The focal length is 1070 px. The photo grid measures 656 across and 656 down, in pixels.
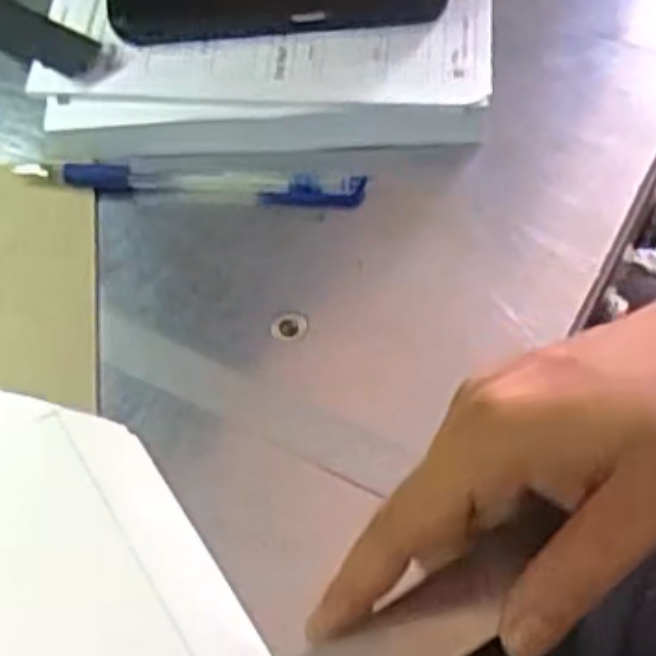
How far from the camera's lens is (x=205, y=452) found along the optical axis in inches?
17.28

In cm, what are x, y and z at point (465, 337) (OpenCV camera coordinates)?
(6.0, 0.4, 46.7)

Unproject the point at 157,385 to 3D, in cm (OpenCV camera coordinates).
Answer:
(-7.2, 2.4, 45.5)

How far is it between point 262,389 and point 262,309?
0.127 ft

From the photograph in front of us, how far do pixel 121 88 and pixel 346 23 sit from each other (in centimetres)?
11.1

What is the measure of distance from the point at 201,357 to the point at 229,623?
11.7cm

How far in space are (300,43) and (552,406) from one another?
0.881 feet

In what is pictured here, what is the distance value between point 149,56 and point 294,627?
279 mm

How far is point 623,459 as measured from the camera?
312mm

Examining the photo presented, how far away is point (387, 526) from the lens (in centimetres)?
33.5

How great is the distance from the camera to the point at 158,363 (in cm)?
45.8

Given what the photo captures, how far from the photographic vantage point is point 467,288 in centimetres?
47.2

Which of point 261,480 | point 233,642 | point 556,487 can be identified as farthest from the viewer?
point 261,480

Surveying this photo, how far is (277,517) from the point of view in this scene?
422mm

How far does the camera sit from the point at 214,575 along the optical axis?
1.341 ft

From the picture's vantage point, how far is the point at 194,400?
0.452 meters

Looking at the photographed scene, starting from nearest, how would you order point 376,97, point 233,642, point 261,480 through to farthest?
point 233,642, point 261,480, point 376,97

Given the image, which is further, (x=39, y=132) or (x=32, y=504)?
(x=39, y=132)

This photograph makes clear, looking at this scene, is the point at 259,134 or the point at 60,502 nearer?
the point at 60,502

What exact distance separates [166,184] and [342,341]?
4.57 inches

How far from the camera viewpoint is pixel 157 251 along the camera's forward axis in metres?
0.488

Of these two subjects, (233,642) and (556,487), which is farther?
(233,642)

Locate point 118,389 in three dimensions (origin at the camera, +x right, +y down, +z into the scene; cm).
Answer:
(-8.8, 2.6, 45.3)
